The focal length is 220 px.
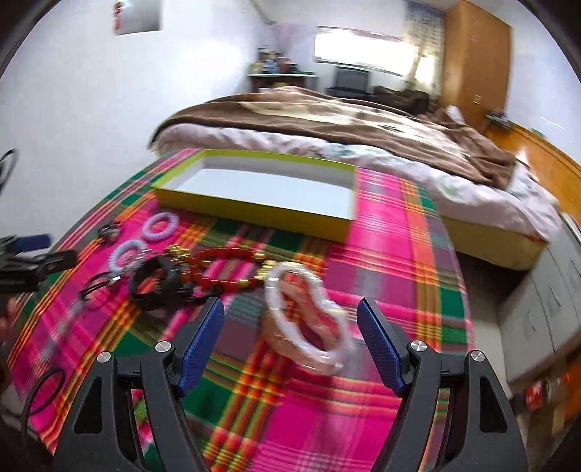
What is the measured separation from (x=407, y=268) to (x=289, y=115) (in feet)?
3.071

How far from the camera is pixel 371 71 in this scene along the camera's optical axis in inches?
77.25

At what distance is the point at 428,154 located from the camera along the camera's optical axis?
73.6cm

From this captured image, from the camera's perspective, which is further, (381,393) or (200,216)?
(200,216)

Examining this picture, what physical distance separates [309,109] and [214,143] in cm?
56.4

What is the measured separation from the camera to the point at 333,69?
210.5 centimetres

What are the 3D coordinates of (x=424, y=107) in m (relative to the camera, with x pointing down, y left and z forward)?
(-1.523, -1.515, 1.805)

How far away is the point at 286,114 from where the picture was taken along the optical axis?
0.916 metres

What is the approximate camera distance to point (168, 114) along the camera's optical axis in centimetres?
134.5

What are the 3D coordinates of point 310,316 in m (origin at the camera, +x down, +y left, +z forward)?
(0.058, -0.017, 0.173)

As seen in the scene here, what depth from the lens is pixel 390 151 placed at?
664 mm

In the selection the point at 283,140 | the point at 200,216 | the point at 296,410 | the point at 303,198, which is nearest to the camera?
the point at 296,410

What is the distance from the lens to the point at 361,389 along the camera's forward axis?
13.5cm

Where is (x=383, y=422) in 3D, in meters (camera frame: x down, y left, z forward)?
(0.130, -0.069, 0.112)

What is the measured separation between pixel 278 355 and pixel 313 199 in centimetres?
21.9

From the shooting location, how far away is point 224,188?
0.328 m

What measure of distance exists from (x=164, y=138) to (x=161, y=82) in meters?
0.947

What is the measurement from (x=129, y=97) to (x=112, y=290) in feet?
5.051

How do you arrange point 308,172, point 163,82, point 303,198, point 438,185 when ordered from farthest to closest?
point 163,82, point 438,185, point 308,172, point 303,198

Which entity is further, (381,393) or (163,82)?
(163,82)

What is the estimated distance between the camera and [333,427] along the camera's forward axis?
0.114 meters

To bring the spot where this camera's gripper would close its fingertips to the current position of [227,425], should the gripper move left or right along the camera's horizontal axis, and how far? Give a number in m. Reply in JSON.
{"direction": "left", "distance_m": 0.044}

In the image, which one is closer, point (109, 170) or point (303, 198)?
point (303, 198)

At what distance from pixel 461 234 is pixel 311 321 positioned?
0.728 metres

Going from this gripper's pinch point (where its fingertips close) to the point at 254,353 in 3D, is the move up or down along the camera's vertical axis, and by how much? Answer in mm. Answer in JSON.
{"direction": "down", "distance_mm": 48}

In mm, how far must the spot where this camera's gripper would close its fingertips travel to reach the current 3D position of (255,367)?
65

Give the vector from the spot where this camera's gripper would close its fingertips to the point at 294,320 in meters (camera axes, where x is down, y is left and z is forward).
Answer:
(0.027, -0.004, 0.051)
